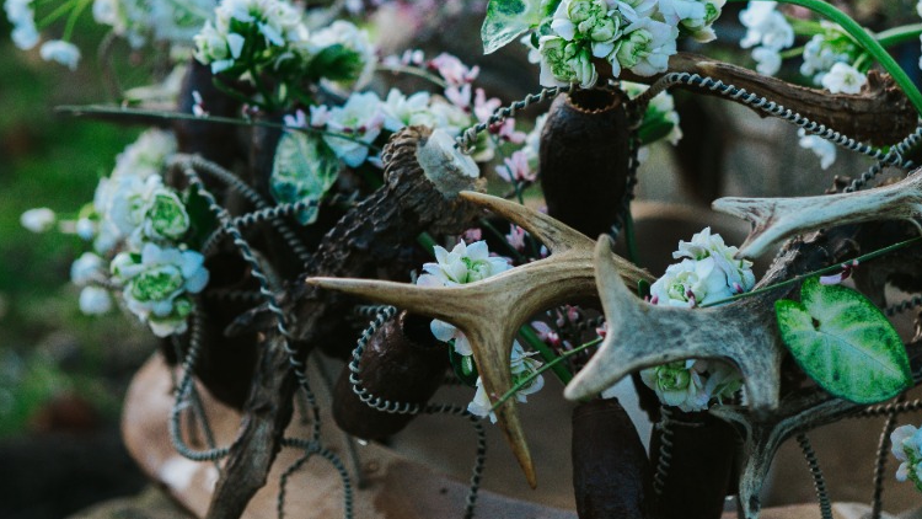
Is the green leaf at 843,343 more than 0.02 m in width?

Yes.

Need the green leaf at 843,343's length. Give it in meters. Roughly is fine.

0.06

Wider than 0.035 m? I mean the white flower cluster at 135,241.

Yes.

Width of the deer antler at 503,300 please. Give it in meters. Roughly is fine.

0.12

